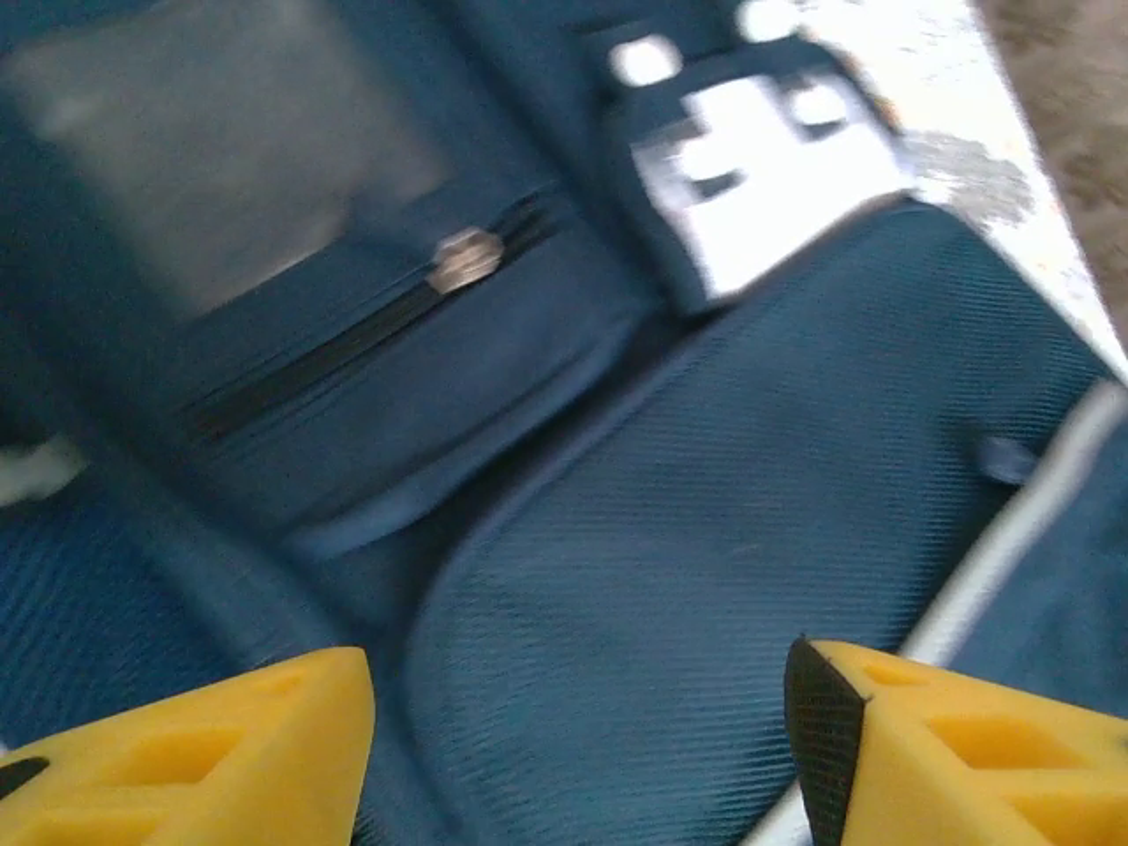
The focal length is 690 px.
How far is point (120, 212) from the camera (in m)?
0.168
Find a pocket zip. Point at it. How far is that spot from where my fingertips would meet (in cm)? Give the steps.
Where the fingertips would meet: pixel (583, 675), depth ≈ 9.4 cm
Pocket zip: pixel (467, 256), depth ≈ 18.3 cm
Forward = object depth - fingertip depth = 18.3 - 9.4 = 8.9 cm
Right of the fingertips ≈ -2.9 cm
Down from the fingertips ≈ -7.9 cm
Distance = √(forward² + right² + down²) = √(8.9² + (-2.9)² + (-7.9)²) = 12.2 cm
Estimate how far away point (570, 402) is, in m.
0.179
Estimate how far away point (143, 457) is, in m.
0.158
